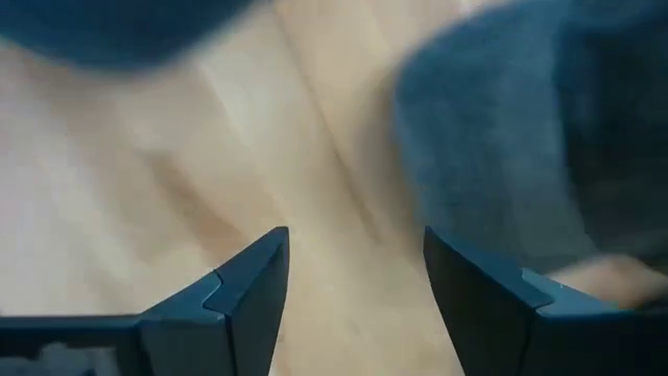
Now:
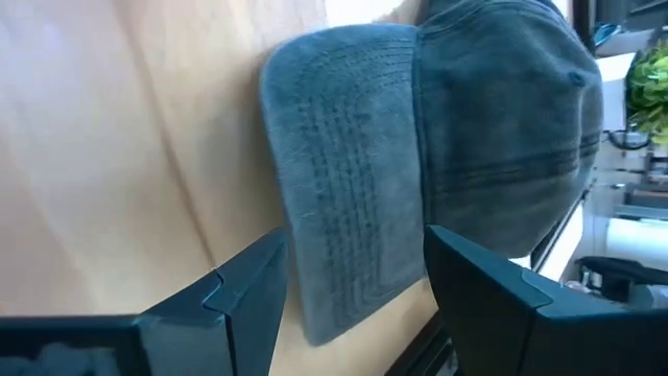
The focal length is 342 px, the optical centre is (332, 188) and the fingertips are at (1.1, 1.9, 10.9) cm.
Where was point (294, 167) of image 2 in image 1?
[418, 152]
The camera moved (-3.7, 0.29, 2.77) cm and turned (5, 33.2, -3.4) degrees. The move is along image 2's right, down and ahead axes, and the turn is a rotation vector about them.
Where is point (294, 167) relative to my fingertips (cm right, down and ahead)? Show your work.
Match in image 1: (418, 152)
Lens distortion: small
Without the rotation = (418, 152) rotated by (-5, -33.2, 3.4) degrees = (215, 181)
Disparity in x = 215 − 294 = -79 px
Pixels from centre = 215 − 332 = -117 px
Depth = (focal length × move right − pixels from centre × move ahead) ÷ disparity = (342 × (-3.7) − (-117) × 2.77) ÷ (-79) = (-1265.4 − (-324.09)) ÷ (-79) = -941.31 ÷ (-79) = 11.9 cm
Right of the camera = (x − centre x) × depth ÷ focal length = (294 − 332) × 11.9 ÷ 342 = -1.3 cm
Down from the camera = (y − centre y) × depth ÷ focal length = (167 − 188) × 11.9 ÷ 342 = -0.7 cm
Offset = (right, down, depth) − fingertips = (-1.3, -0.7, 11.9) − (1.1, 1.9, 10.9) = (-2.4, -2.6, 1.0) cm
Is that point where the fingertips would close? no
